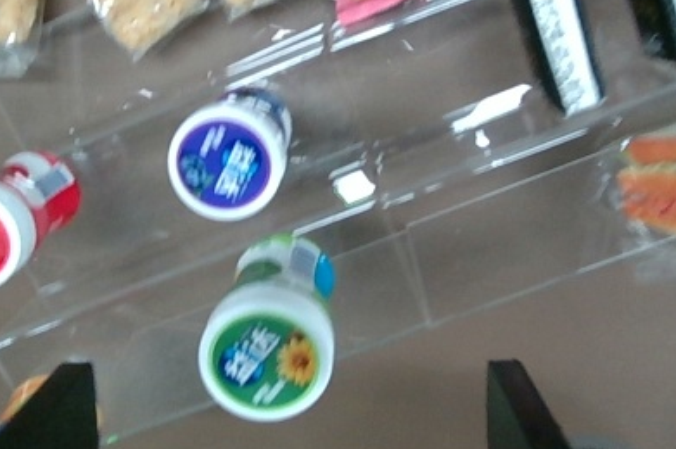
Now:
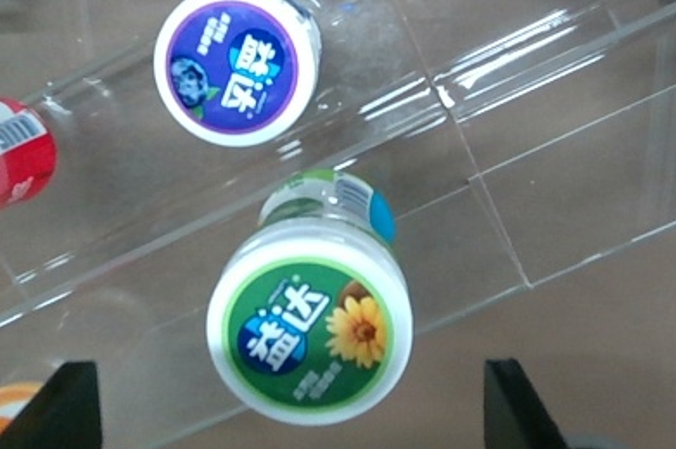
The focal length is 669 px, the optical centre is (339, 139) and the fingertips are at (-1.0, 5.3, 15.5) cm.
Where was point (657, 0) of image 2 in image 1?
[544, 116]
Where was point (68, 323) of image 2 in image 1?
[87, 332]
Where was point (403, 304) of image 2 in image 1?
[329, 344]
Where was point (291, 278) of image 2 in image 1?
[256, 324]
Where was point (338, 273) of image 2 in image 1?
[287, 323]
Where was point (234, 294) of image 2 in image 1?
[218, 332]
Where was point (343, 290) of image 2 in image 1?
[290, 333]
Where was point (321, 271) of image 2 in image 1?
[276, 321]
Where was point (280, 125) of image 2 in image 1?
[256, 205]
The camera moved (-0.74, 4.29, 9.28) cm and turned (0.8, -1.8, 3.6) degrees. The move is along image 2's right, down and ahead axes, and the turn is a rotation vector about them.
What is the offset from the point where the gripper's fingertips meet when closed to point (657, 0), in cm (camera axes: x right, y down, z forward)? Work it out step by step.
Match in image 1: (544, 116)
Lens distortion: small
Corrected for the turn = (544, 116) rotated by (-0.8, 1.8, -3.6) degrees = (566, 112)
Parallax in y = 112 - 0 = 112 px
Pixels from centre = 112 - 139 = -27 px
Depth = (focal length * move down - pixels from centre * move ahead) / parallax = (669 * 4.29 - (-27) * 9.28) / 112 = (2870.01 - (-250.56)) / 112 = 3120.57 / 112 = 27.9 cm
Right of the camera = (x - centre x) * depth / focal length = (657 - 339) * 27.9 / 669 = 13.3 cm
Down from the camera = (y - centre y) * depth / focal length = (0 - 139) * 27.9 / 669 = -5.8 cm
Offset = (right, down, depth) - fingertips = (13.3, -5.8, 27.9) - (-1.0, 5.3, 15.5) = (14.3, -11.1, 12.4) cm
Between the fingers? no
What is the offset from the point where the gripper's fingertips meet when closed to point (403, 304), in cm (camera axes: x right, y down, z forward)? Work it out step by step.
Match in image 1: (329, 344)
Lens distortion: small
Corrected for the turn = (329, 344) rotated by (-0.8, 1.8, -3.6) degrees = (363, 354)
Parallax in y = 354 - 304 = 50 px
Pixels from centre = 354 - 139 = 215 px
Depth = (focal length * move down - pixels from centre * move ahead) / parallax = (669 * 4.29 - 215 * 9.28) / 50 = (2870.01 - 1995.2) / 50 = 874.81 / 50 = 17.5 cm
Right of the camera = (x - centre x) * depth / focal length = (403 - 339) * 17.5 / 669 = 1.7 cm
Down from the camera = (y - centre y) * depth / focal length = (304 - 139) * 17.5 / 669 = 4.3 cm
Offset = (right, down, depth) - fingertips = (1.7, 4.3, 17.5) - (-1.0, 5.3, 15.5) = (2.7, -1.0, 2.0) cm
Between the fingers? no
